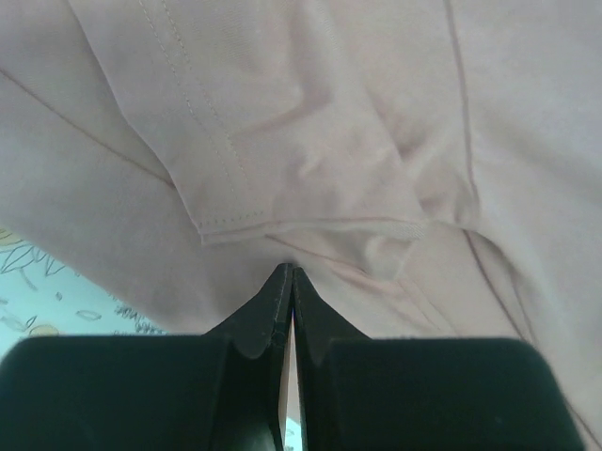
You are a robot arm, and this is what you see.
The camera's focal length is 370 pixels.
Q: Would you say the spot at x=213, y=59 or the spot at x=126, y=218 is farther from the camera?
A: The spot at x=126, y=218.
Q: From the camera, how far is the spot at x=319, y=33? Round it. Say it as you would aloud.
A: Twelve centimetres.
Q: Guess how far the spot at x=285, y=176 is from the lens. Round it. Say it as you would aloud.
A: Fourteen centimetres.
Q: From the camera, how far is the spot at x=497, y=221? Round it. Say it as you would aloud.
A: Sixteen centimetres.
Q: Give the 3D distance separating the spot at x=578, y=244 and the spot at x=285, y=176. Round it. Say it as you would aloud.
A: Fourteen centimetres.
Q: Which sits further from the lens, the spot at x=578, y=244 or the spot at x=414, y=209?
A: The spot at x=578, y=244.
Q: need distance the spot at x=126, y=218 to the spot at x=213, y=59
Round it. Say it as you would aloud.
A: Seven centimetres.
